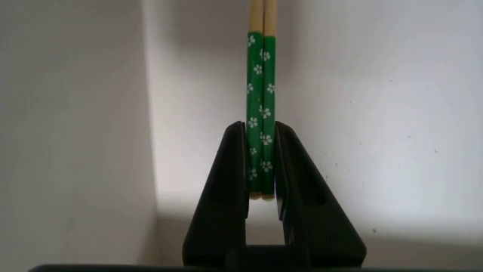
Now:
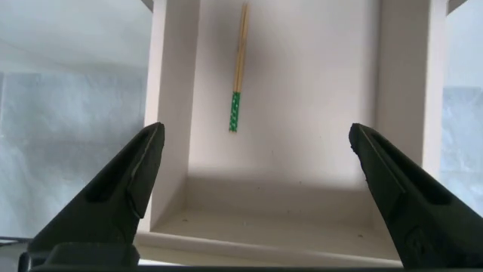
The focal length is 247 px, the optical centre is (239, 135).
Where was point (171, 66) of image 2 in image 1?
out of view
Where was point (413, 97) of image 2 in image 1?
out of view
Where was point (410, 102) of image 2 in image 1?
out of view
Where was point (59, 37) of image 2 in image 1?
out of view
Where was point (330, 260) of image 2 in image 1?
out of view
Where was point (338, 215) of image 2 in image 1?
out of view
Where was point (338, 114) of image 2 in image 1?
out of view
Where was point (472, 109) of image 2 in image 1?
out of view
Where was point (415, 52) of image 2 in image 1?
out of view
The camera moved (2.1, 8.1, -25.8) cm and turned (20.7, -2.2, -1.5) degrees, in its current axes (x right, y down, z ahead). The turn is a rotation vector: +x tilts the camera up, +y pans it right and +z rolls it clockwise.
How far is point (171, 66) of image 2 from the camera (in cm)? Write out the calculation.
In image 1: out of view, so can't triangulate
Estimated depth: about 34.8 cm
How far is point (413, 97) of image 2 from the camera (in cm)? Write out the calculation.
In image 1: out of view, so can't triangulate
Estimated depth: about 31.0 cm
